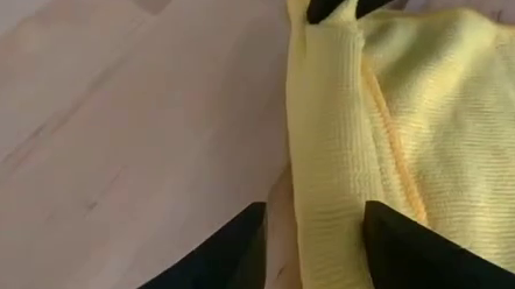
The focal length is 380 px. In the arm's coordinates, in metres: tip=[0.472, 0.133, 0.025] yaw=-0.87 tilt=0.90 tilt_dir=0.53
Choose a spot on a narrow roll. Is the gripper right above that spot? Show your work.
Narrow roll: pixel (326, 175)
Spot straight below the gripper: (307, 230)
Error right in the picture ≈ 0.006 m
Error up in the picture ≈ 0.020 m
Picture right, in the arm's axes = (cos(yaw), sin(yaw)) = (cos(-0.87), sin(-0.87)) = (0.645, -0.764)
Picture up, in the arm's axes = (-sin(yaw), cos(yaw)) = (0.764, 0.645)
Move = error right × picture right + error up × picture up = 0.006 × (0.645, -0.764) + 0.020 × (0.764, 0.645) = (0.019, 0.008) m
New position = tip + move = (0.472, 0.133) + (0.019, 0.008) = (0.491, 0.141) m
Length of the move = √(0.019² + 0.008²) = 0.021 m
Lined up (within 0.02 m)? 0.021 ≥ 0.02, so no
